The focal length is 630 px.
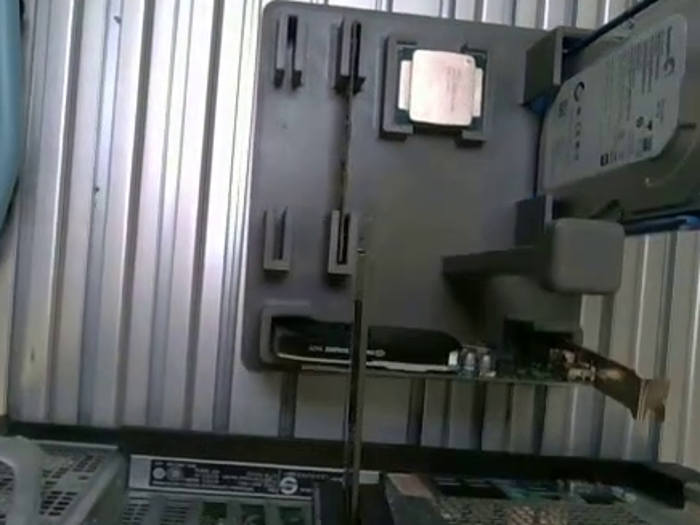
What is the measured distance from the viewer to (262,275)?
1.200 feet

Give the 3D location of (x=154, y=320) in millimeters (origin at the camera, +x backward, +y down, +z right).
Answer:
(-361, 34, -114)

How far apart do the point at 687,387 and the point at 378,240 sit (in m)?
0.229

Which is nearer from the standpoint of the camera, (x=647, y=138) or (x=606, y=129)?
(x=647, y=138)

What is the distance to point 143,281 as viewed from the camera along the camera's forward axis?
14.20 inches

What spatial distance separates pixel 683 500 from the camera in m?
0.354

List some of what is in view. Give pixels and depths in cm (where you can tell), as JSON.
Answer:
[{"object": "square silver processor", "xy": [445, 85], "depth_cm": 37.9}, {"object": "hard drive", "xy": [639, 109], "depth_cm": 30.8}, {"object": "holder", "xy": [305, 158], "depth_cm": 37.5}, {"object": "ram", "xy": [354, 382]}, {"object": "upright green expansion card", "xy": [479, 358], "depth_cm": 32.3}]

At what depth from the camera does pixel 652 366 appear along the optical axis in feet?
1.373

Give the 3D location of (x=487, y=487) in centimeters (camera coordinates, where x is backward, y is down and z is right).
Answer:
(-35.5, 12.7, 7.7)

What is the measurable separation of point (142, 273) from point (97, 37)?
13.9cm

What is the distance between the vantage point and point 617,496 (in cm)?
36.7

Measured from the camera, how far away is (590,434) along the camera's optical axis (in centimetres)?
40.7

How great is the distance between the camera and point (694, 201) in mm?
273

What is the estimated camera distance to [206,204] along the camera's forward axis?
371 mm

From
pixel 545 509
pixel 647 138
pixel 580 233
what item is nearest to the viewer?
pixel 580 233

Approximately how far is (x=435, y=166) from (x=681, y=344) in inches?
7.93

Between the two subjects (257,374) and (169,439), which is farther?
(257,374)

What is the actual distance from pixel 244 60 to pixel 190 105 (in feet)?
0.139
